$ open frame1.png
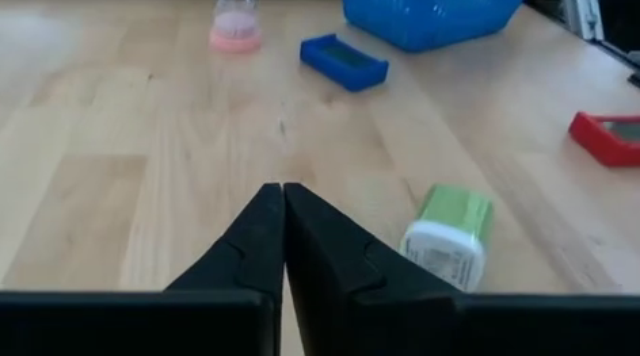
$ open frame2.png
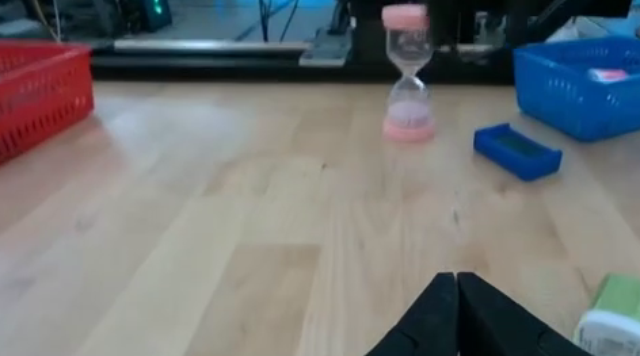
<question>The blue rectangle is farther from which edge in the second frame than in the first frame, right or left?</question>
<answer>left</answer>
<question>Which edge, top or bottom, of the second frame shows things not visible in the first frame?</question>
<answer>top</answer>
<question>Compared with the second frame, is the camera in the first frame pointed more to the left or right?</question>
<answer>right</answer>
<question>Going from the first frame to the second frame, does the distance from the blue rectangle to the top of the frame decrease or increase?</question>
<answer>increase</answer>
